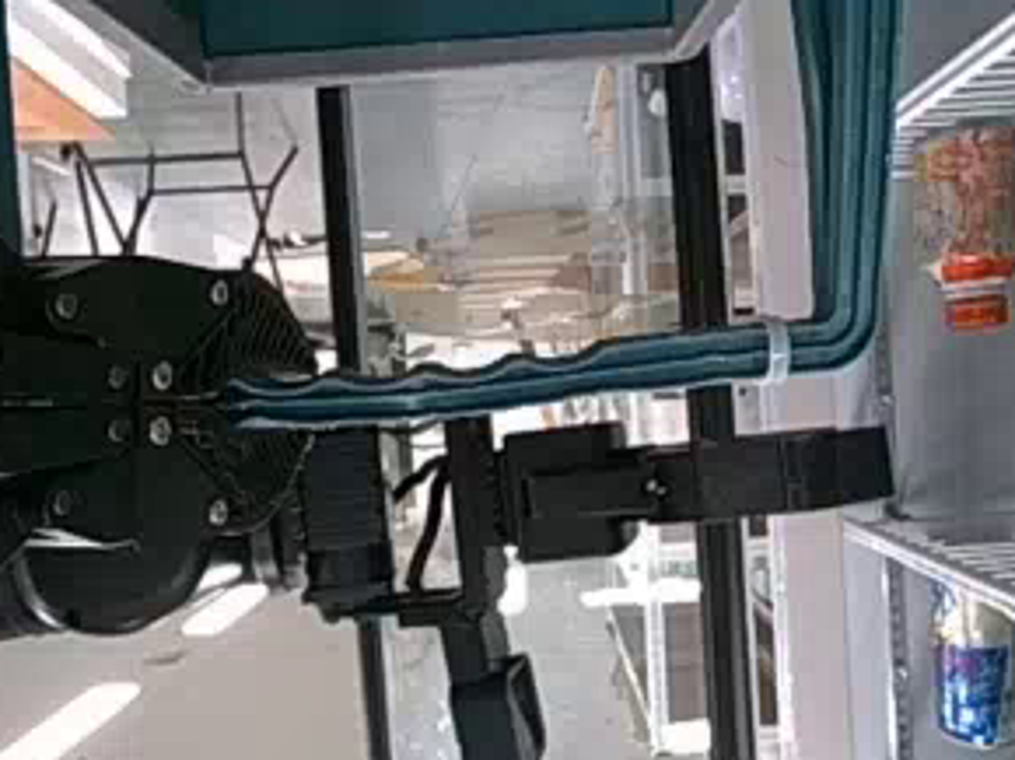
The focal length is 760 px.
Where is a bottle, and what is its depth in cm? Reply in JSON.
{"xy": [967, 162], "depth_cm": 47.5}
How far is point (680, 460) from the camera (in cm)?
28.9
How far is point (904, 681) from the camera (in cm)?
60.4
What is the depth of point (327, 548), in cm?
34.5
